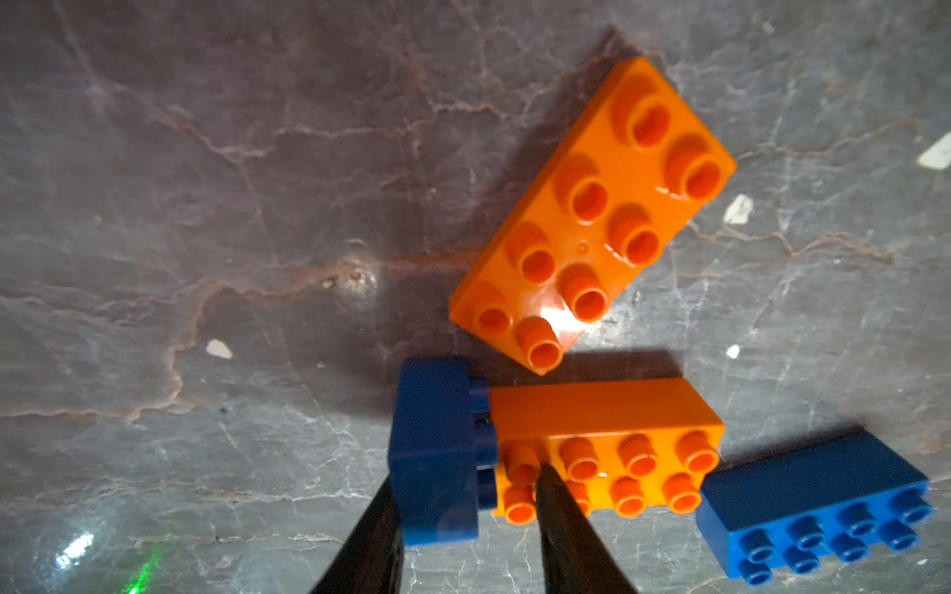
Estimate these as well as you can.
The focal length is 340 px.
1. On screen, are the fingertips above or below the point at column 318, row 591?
above
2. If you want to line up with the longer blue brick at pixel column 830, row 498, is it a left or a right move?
right
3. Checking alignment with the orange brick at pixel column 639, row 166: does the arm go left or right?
right
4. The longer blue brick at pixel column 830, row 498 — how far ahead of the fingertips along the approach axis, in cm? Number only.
0.8
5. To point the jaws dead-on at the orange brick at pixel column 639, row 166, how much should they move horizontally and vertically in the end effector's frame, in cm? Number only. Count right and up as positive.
3.6, 7.9
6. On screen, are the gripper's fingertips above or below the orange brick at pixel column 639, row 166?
below
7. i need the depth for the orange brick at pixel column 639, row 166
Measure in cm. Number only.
6.9
